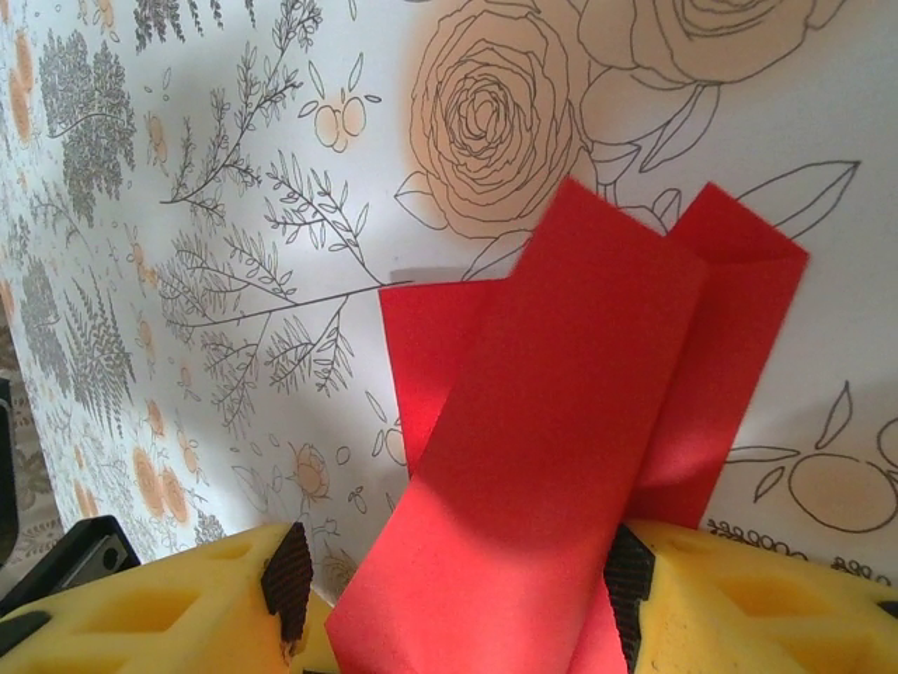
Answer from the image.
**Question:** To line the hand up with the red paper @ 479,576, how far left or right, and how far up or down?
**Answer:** right: 0.3 centimetres, down: 0.4 centimetres

